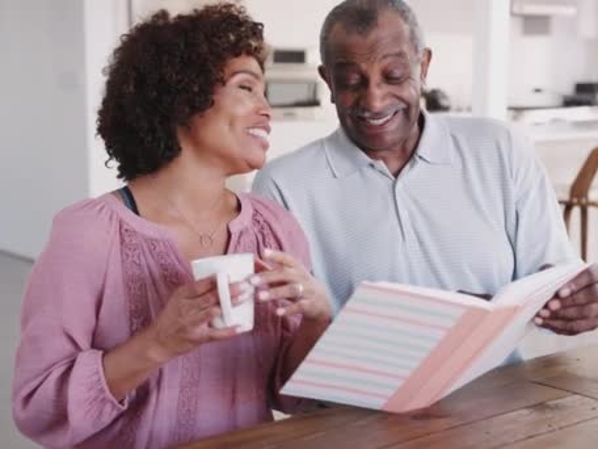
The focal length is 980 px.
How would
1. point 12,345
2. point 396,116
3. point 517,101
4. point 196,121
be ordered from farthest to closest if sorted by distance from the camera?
1. point 517,101
2. point 12,345
3. point 396,116
4. point 196,121

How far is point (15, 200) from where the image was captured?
682 cm

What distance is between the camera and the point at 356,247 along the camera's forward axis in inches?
75.7

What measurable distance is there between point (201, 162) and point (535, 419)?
2.10ft

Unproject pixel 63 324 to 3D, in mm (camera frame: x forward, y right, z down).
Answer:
(1414, -337, 144)

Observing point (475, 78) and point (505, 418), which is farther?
point (475, 78)

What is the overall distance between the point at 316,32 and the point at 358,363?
5497 mm

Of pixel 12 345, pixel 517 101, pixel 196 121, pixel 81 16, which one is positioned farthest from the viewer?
pixel 517 101

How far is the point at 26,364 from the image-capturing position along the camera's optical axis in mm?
1419

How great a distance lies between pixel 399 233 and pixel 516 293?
56 cm

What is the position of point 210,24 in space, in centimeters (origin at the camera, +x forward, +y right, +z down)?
(155, -14, -31)

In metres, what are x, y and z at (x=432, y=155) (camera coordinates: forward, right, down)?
(1.97, 0.27, -0.14)

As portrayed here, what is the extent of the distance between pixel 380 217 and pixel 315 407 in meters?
0.41

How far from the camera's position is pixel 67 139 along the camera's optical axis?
6.12 m

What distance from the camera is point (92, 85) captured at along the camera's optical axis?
5839 millimetres

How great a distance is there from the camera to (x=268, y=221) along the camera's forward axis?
166 centimetres

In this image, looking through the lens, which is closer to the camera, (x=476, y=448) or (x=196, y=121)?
(x=476, y=448)

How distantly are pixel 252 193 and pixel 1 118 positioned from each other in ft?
17.9

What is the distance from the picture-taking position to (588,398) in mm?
1479

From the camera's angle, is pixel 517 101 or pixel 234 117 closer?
pixel 234 117

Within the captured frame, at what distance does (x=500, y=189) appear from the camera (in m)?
1.97

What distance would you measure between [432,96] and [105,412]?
6.82 meters

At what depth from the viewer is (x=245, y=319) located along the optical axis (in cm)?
123
